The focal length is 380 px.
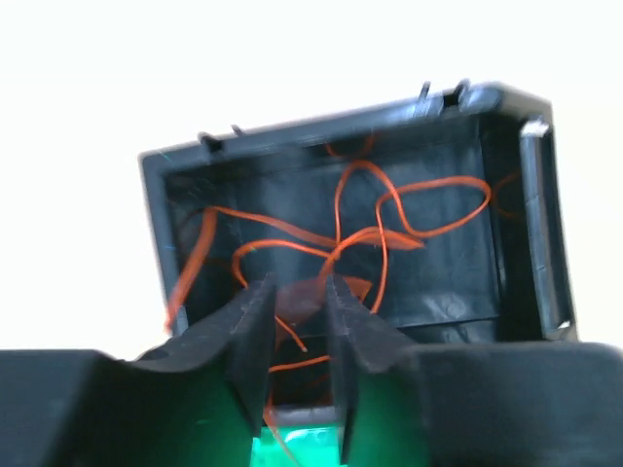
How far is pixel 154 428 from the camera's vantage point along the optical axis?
0.155ft

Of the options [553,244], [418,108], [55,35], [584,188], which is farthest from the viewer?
[55,35]

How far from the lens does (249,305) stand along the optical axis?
0.348 feet

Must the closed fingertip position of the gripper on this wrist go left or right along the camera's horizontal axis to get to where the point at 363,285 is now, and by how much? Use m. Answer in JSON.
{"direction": "right", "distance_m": 0.034}

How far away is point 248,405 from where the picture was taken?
0.293 feet

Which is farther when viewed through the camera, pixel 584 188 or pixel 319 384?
pixel 584 188

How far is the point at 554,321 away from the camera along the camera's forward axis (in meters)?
0.170

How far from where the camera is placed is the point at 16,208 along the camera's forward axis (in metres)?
0.249

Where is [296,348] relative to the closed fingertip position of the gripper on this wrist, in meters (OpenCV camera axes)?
(-0.004, 0.047, 0.070)

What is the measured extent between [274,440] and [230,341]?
0.100 metres

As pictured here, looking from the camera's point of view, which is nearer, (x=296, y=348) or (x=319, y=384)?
(x=319, y=384)

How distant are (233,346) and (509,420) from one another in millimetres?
59

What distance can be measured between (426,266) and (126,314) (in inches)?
7.52

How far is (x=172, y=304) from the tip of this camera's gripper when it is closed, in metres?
0.054

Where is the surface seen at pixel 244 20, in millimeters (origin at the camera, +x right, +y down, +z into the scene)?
(-40, -125, 217)

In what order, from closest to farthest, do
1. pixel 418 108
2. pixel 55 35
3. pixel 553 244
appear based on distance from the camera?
1. pixel 418 108
2. pixel 553 244
3. pixel 55 35

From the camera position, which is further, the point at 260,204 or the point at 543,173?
the point at 260,204

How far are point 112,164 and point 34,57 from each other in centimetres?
8.4

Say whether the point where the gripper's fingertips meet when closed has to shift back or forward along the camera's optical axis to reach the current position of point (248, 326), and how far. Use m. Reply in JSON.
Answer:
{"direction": "back", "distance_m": 0.058}

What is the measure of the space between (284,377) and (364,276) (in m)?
0.072

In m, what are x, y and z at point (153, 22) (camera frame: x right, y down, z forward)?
(-0.096, -0.129, 0.224)

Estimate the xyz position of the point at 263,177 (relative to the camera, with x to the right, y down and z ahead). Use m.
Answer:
(-0.029, -0.035, 0.218)

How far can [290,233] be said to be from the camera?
0.221 metres

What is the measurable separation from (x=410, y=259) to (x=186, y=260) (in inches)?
4.75

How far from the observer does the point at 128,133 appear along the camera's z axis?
0.765 feet

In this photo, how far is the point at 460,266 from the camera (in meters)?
0.213

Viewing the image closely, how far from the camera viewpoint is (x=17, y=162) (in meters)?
0.246
